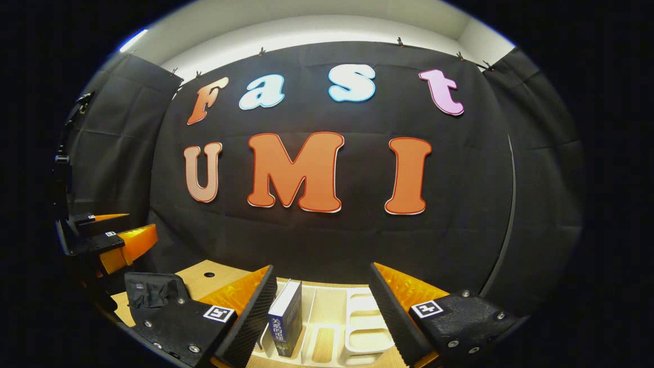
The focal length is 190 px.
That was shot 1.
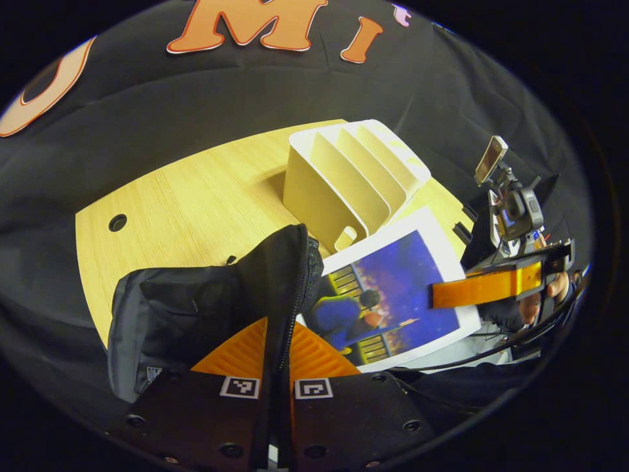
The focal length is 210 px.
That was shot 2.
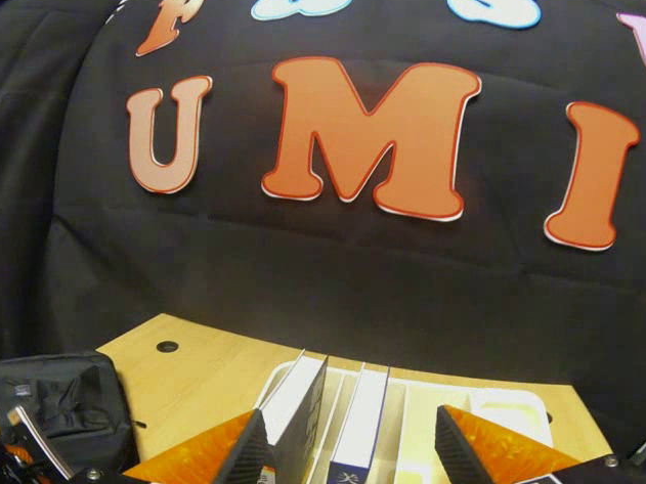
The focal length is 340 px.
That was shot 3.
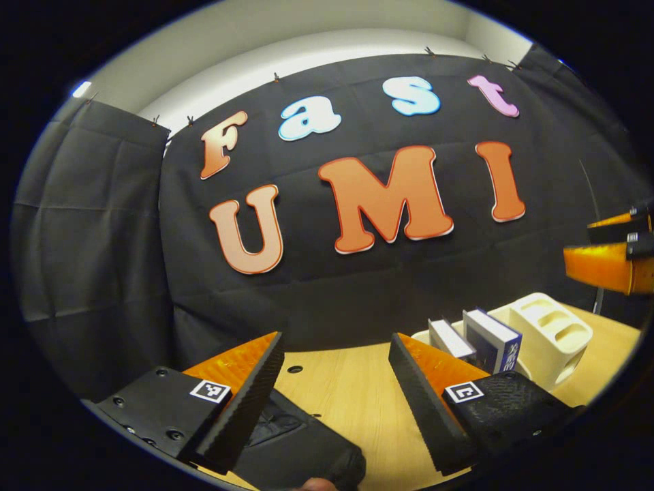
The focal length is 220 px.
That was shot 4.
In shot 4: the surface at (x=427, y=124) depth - 58.4 cm
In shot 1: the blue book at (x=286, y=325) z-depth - 21.8 cm
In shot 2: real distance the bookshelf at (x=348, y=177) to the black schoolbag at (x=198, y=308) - 37.6 cm
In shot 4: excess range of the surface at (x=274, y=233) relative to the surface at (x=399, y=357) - 61.7 cm
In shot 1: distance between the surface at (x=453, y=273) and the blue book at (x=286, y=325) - 75.6 cm
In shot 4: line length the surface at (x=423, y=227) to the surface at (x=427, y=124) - 41.4 cm
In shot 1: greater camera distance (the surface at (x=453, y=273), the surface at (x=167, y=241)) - the surface at (x=167, y=241)
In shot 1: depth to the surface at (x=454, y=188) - 55.8 cm
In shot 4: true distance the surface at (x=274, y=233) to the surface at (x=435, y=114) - 75.6 cm
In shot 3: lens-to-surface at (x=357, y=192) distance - 55.3 cm
